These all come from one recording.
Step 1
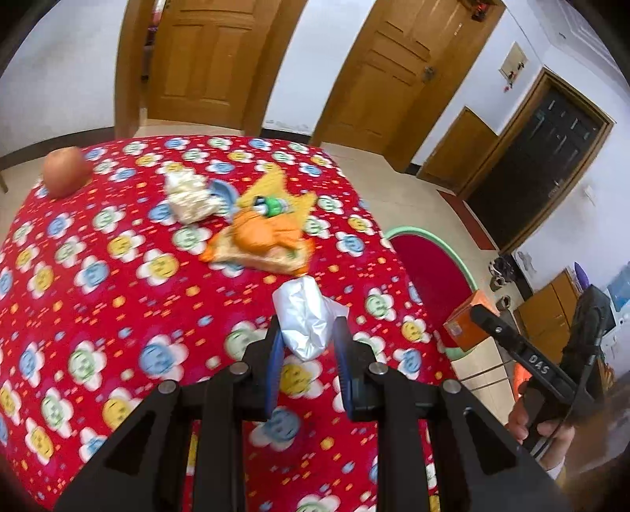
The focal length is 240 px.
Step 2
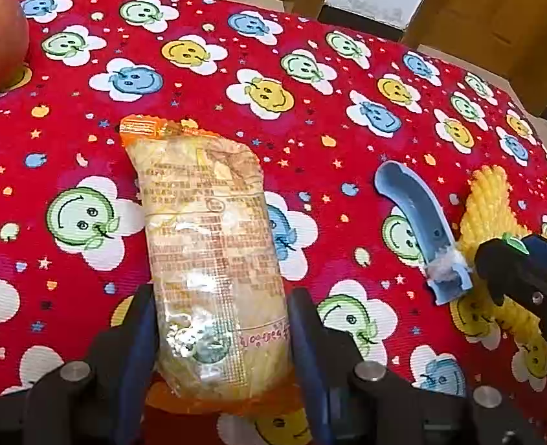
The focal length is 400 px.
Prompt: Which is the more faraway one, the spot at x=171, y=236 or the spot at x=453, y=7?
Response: The spot at x=453, y=7

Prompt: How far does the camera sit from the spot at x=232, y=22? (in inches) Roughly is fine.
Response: Around 10 in

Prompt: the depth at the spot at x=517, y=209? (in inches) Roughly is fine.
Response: Around 9 in

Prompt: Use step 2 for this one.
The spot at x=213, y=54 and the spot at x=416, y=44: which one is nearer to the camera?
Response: The spot at x=213, y=54

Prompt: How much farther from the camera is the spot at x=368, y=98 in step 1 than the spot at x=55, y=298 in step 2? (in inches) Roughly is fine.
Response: 56 in

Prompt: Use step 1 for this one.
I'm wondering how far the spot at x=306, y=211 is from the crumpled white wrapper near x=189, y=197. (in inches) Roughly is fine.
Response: Around 5 in

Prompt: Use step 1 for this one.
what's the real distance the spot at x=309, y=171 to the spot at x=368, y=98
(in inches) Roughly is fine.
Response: Around 66 in

